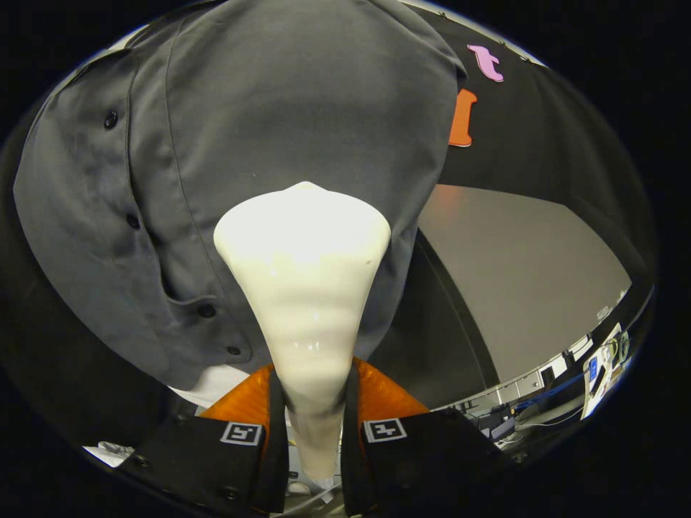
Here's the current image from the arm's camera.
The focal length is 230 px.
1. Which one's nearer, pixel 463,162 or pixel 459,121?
pixel 459,121
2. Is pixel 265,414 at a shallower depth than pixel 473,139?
yes
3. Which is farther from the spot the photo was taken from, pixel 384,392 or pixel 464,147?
pixel 464,147
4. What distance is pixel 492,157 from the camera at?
~78.3 cm
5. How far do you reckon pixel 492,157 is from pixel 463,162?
~18.2 cm
